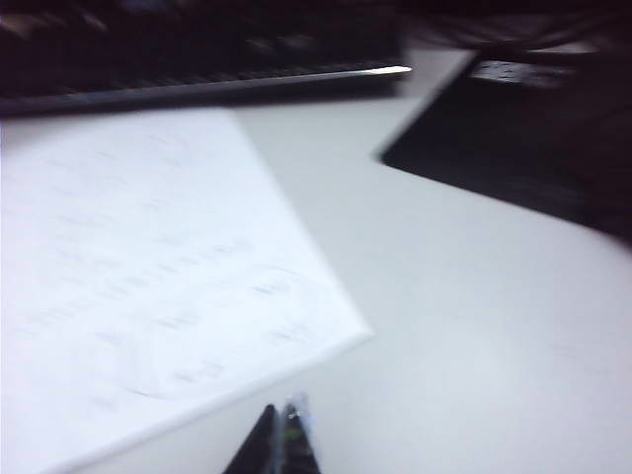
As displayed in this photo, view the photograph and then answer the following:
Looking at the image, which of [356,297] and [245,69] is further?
[245,69]

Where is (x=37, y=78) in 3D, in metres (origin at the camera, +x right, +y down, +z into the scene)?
(-0.252, -0.139, 0.398)

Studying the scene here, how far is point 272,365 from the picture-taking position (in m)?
0.223

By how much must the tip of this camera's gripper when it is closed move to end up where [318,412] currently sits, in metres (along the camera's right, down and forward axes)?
(0.007, 0.043, 0.109)

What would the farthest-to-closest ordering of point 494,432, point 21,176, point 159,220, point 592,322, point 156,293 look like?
point 21,176
point 159,220
point 156,293
point 592,322
point 494,432

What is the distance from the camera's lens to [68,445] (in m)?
0.202

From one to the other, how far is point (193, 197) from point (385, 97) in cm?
19.4

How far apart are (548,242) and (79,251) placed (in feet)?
0.953

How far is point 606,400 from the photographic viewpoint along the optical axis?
0.652ft

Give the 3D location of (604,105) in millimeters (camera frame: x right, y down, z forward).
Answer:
(221, -102, 351)

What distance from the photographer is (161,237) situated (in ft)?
0.963

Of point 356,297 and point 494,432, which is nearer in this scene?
point 494,432

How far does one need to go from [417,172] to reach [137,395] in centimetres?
22.4

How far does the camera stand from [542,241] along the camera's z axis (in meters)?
0.267

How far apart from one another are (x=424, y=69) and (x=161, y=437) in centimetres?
38.1

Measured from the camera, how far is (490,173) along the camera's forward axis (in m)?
0.311

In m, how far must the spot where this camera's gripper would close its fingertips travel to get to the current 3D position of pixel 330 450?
0.112

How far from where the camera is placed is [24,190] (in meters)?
0.340

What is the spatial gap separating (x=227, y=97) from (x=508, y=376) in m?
0.316

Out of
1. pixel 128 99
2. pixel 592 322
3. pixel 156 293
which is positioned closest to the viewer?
pixel 592 322

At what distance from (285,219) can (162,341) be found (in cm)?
10.7

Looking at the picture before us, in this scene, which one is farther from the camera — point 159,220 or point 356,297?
point 159,220

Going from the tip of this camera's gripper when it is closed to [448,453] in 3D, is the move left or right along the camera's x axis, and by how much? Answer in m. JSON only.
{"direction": "right", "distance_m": 0.062}

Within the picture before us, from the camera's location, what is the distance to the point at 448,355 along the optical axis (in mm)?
220

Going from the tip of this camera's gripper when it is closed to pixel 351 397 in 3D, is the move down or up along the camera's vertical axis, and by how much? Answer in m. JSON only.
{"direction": "down", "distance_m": 0.038}

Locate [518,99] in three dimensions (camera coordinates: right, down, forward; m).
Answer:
(0.163, -0.113, 0.373)

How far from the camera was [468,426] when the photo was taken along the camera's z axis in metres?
0.196
